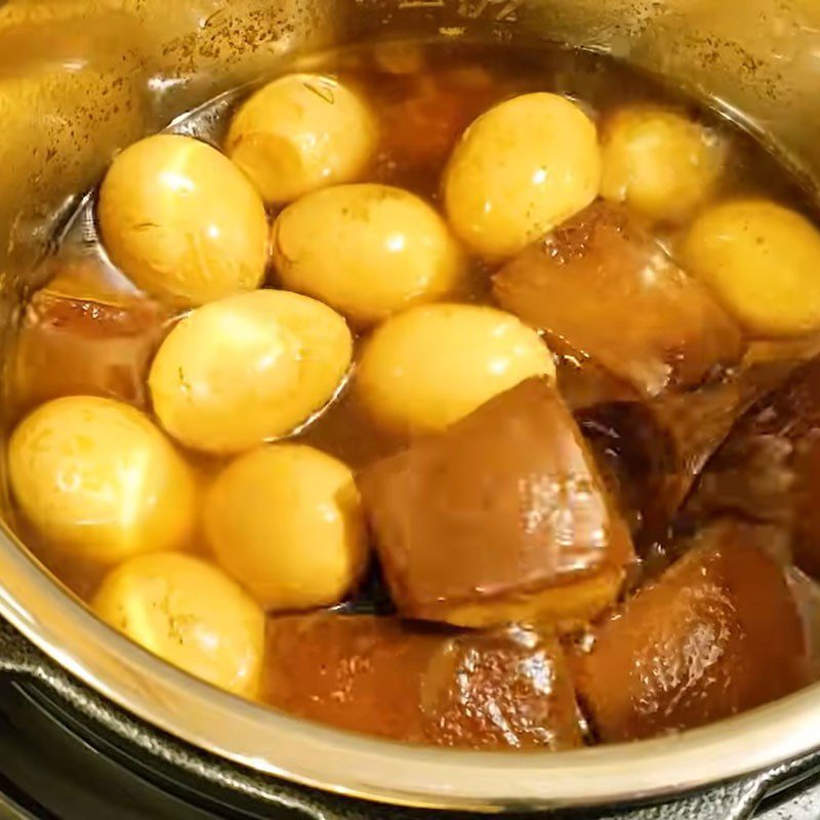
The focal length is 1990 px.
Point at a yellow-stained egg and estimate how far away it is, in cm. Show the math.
Position in the image: (249, 370)
Endpoints: (155, 409), (347, 329)
Span in pixels = √((347 - 155)² + (409 - 329)²) = 208 px
True span ≈ 5.3 cm
Distance from the camera = focal length · true span / span in pixels = 1990 · 5.3 / 208 = 50.7 cm
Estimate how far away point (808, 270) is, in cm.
55.2
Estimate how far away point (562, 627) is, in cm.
46.8
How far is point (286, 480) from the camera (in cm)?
48.7
